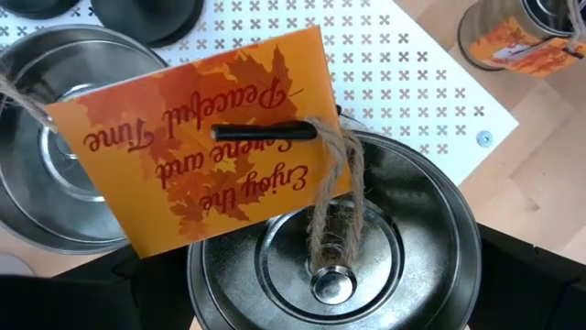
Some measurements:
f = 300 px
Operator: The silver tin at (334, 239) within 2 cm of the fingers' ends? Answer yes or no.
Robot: no
